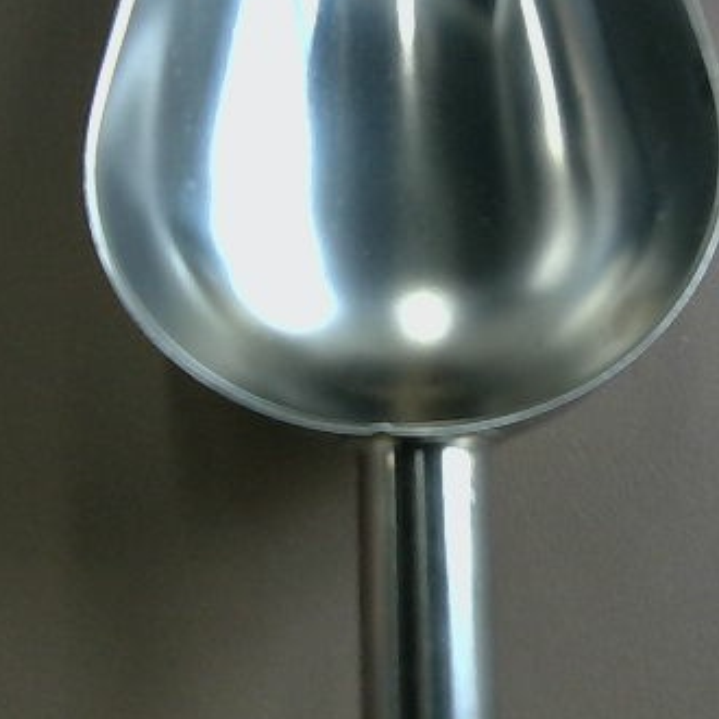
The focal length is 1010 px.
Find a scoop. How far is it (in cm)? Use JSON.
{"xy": [410, 151], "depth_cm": 18.4}
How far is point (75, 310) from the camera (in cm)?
19.0
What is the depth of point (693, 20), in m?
0.160
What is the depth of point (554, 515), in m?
0.183
